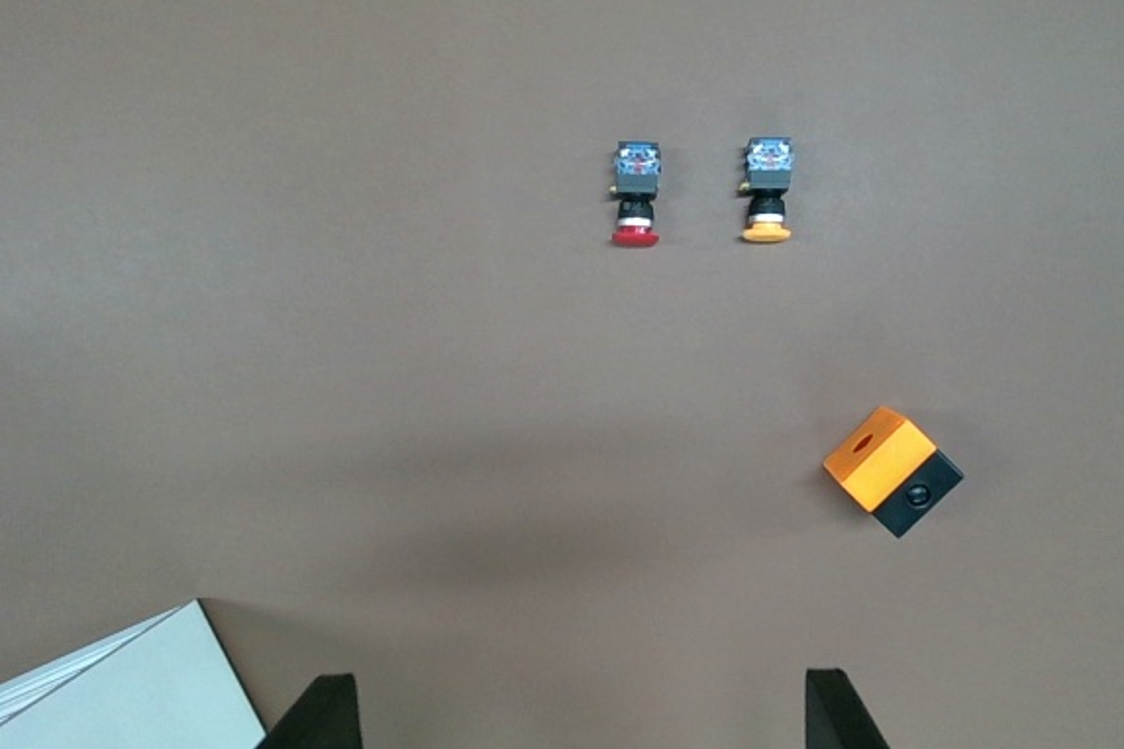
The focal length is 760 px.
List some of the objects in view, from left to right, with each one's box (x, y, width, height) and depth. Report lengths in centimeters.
- orange and black block: [824, 406, 139, 131]; 58.3 cm
- yellow push button switch: [824, 406, 114, 106]; 58.3 cm

